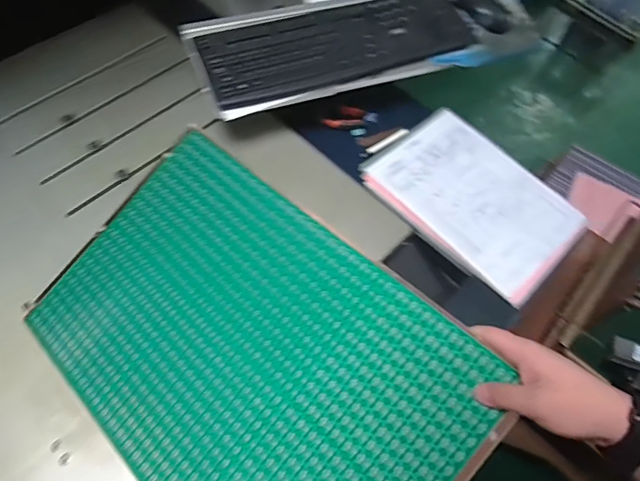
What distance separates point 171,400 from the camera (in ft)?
1.620

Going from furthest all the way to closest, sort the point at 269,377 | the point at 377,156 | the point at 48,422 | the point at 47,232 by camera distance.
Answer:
1. the point at 377,156
2. the point at 47,232
3. the point at 48,422
4. the point at 269,377

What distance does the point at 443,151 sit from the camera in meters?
0.766

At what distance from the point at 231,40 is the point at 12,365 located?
542 millimetres

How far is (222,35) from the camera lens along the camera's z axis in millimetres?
682

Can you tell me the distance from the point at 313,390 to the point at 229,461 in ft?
0.374

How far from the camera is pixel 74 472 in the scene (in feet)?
1.659

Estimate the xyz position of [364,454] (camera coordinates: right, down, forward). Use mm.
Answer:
(43, 206, 426)

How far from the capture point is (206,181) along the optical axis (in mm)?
576

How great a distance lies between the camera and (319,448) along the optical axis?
440mm

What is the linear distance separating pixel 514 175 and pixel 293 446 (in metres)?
0.553

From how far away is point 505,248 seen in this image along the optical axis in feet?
2.200

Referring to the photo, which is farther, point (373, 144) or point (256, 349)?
point (373, 144)

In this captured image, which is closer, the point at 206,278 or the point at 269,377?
the point at 269,377

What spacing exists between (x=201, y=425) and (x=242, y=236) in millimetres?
216

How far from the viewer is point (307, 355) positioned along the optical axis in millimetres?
469

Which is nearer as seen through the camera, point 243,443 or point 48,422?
point 243,443

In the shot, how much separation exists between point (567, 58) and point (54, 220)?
2.368 m

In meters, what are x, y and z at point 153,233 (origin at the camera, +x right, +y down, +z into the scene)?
(-0.215, -0.009, 0.570)

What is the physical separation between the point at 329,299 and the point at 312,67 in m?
0.400

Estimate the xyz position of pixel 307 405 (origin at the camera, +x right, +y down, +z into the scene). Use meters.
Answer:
(-0.013, 0.169, 0.454)

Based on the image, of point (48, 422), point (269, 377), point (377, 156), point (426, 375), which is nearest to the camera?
point (426, 375)

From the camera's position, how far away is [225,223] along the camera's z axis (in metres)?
0.553
